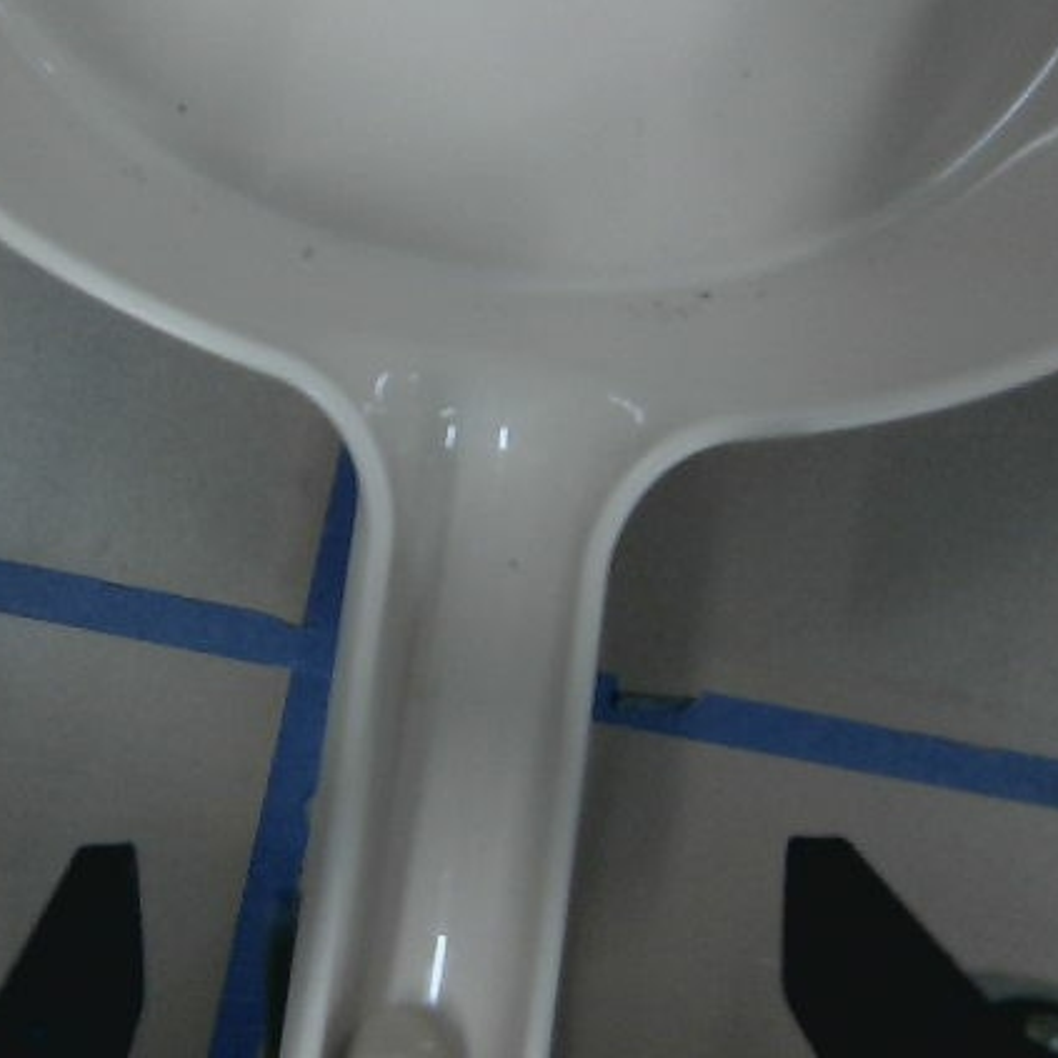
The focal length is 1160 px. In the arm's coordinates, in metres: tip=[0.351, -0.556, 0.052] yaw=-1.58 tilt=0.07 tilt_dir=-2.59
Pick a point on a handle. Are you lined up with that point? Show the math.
Handle: at (498, 481)
Going straight down, the gripper lands at: (459, 879)
Error right in the image ≈ 0.004 m
Error up in the image ≈ 0.058 m
Image right, in the arm's axes = (cos(yaw), sin(yaw)) = (cos(-1.58), sin(-1.58)) = (-0.009, -1.000)
Image up, in the arm's axes = (-sin(yaw), cos(yaw)) = (1.000, -0.009)
Move = error right × image right + error up × image up = 0.004 × (-0.009, -1.000) + 0.058 × (1.000, -0.009) = (0.058, -0.005) m
Target = tip + move = (0.351, -0.556) + (0.058, -0.005) = (0.409, -0.561) m
Length of the move = √(0.058² + (-0.005)²) = 0.058 m
Lined up (within 0.02 m)? 0.058 ≥ 0.02, so no
